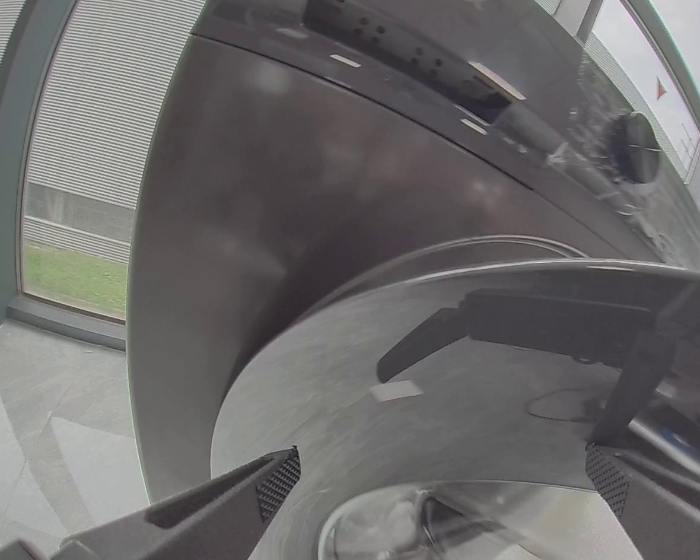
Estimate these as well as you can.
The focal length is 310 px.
Point [286, 134] is at a depth of 15.2 cm.
Point [481, 114] sits 15.4 cm from the camera.
From point [244, 347] to point [276, 228] it is 7.6 cm.
The vector from point [286, 134] to point [225, 361] has a length of 13.5 cm.
Between point [276, 228] and point [668, 226], the greater distance from the camera belongs to point [668, 226].
Comparing point [225, 361] and point [375, 32], the smaller distance from the camera belongs to point [375, 32].
The range from the camera to point [244, 347] is 18.9 cm.
The distance separating point [375, 32] and point [668, 226] is roughly 32.6 cm.
